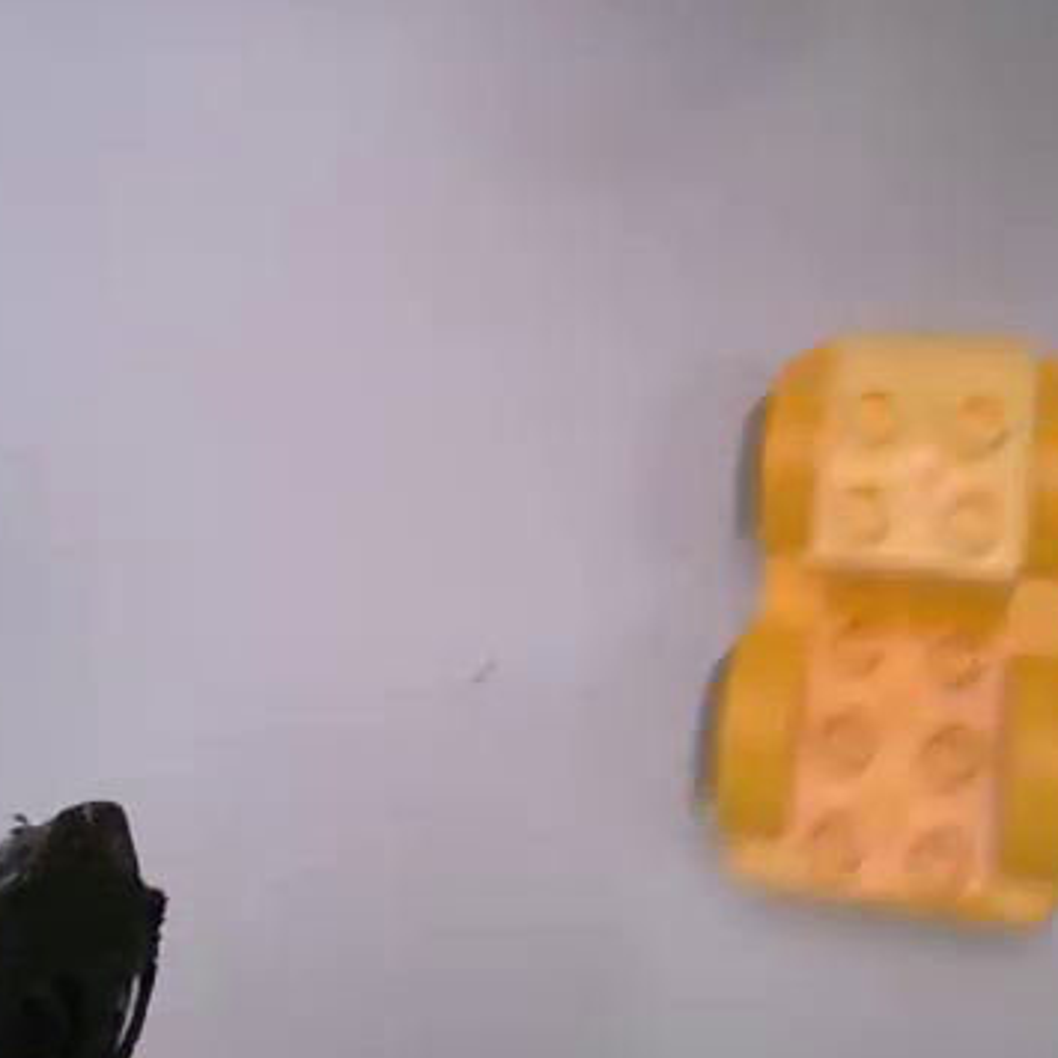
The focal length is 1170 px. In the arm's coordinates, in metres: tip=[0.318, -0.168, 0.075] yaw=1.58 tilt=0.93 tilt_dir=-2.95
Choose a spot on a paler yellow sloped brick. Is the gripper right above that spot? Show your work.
Paler yellow sloped brick: at (922, 463)
Spot straight below the gripper: (859, 949)
Offset right in the picture ≈ 0.019 m
Offset up in the picture ≈ 0.070 m
Picture right, in the arm's axes = (cos(yaw), sin(yaw)) = (cos(1.58), sin(1.58)) = (-0.009, 1.000)
Picture up, in the arm's axes = (-sin(yaw), cos(yaw)) = (-1.000, -0.009)
Move = offset right · picture right + offset up · picture up = 0.019 · (-0.009, 1.000) + 0.070 · (-1.000, -0.009) = (-0.070, 0.018) m
New position = tip + move = (0.318, -0.168) + (-0.070, 0.018) = (0.248, -0.150) m
Distance to move = √((-0.070)² + 0.018²) = 0.072 m
Lined up (within 0.02 m)? 0.072 ≥ 0.02, so no
